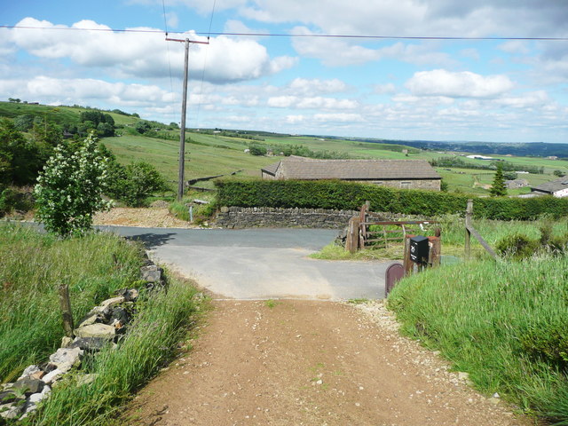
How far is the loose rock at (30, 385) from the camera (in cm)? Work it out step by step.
Endpoints: (13, 388), (43, 382)
True size: about 33.7 cm
Size in the image = sqrt((43 - 13)^2 + (388 - 382)^2) = 31 px
Focal length: about 450 px
Distance = focal length * true size / size in the image = 450 * 33.7 / 31 = 489.2 cm
